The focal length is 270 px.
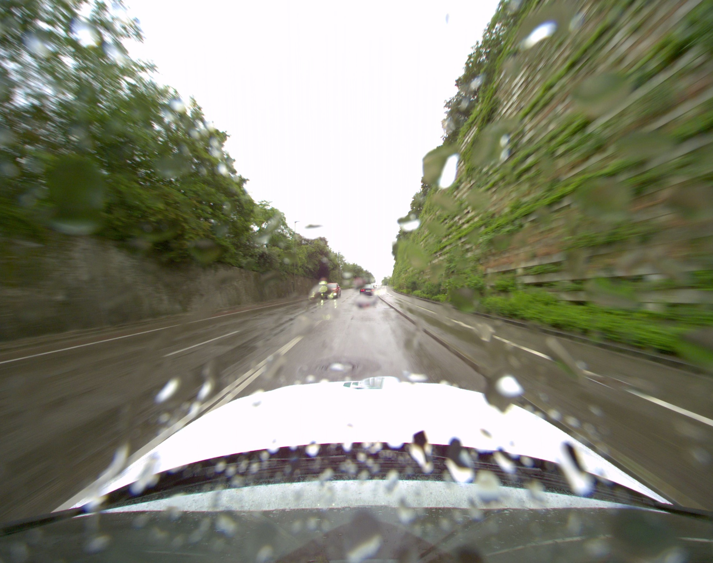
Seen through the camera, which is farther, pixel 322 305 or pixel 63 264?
pixel 322 305

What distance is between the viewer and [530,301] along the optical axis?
28.8 feet

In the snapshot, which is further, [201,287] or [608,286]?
[201,287]

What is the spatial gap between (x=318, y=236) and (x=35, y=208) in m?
29.5

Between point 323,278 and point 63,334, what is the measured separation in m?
35.9

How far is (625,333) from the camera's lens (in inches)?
206

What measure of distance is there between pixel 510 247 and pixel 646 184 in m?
5.00

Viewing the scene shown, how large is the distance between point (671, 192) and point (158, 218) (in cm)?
1528

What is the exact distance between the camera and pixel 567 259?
7984 millimetres

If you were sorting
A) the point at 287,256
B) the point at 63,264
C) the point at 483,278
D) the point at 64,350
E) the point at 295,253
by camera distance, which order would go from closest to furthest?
the point at 64,350 < the point at 63,264 < the point at 483,278 < the point at 287,256 < the point at 295,253

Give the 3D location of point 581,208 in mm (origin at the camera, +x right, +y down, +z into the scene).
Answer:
(6345, -2026, 7676)

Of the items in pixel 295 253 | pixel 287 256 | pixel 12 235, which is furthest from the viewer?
pixel 295 253

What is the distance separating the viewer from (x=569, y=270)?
7.73 metres

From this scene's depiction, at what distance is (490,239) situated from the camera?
12416 millimetres

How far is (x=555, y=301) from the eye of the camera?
8.19 m

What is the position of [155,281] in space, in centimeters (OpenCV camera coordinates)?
(-880, 8, 1138)

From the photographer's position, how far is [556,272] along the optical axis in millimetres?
8266

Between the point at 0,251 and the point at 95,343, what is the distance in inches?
129

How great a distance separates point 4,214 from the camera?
23.4 feet

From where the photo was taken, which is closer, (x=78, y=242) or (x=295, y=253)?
(x=78, y=242)

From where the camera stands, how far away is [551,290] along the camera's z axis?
8.38 metres

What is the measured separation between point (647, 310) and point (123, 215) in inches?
626

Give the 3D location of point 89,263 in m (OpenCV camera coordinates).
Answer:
(-9.14, -0.55, 8.95)
